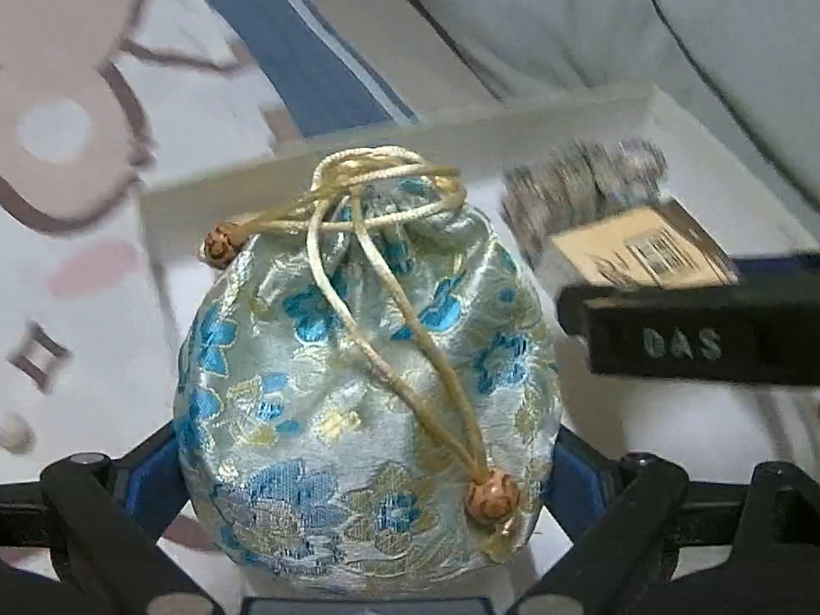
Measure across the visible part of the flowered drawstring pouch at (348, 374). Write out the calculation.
Real size ≈ 7.9 cm
Edge pixels: (176, 391), (554, 354)
Size in the image = √((554 - 176)² + (391 - 354)²) = 380 px
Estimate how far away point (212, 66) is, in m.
0.37
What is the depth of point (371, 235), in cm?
12.6
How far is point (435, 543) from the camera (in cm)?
11.9
